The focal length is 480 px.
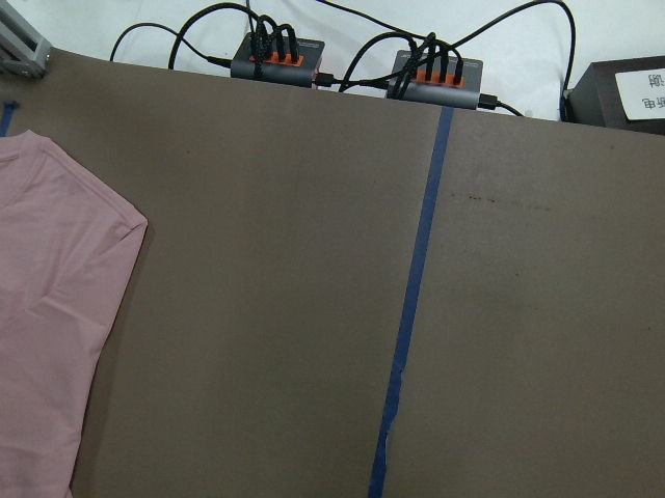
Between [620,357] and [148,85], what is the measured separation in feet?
1.50

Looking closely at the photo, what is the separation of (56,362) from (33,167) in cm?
18.0

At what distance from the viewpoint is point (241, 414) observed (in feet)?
1.21

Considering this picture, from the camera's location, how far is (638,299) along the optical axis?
1.182 ft

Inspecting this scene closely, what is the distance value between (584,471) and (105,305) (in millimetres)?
386

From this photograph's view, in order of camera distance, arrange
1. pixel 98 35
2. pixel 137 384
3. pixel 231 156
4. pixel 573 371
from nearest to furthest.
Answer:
pixel 573 371 → pixel 137 384 → pixel 231 156 → pixel 98 35

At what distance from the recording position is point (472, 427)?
349 millimetres

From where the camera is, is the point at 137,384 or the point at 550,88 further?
the point at 550,88

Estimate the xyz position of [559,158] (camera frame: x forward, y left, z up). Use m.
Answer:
(0.392, -0.184, 0.073)

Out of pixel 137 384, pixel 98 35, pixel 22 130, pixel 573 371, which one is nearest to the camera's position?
pixel 573 371

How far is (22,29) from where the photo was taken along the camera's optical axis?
1.363 feet

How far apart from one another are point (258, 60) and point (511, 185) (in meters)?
0.29

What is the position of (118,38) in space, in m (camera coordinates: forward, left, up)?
(0.583, 0.261, 0.254)

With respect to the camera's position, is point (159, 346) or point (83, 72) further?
point (83, 72)

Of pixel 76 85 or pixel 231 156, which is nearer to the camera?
pixel 231 156

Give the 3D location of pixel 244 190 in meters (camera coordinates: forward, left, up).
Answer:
(0.412, 0.077, 0.049)

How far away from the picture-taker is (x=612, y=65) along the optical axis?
0.45 m

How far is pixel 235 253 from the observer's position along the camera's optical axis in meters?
0.40

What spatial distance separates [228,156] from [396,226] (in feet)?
0.53

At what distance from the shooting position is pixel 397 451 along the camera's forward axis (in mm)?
350

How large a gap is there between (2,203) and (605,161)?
521 millimetres

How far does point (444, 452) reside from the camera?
0.35 meters

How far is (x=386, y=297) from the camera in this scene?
37.9 cm
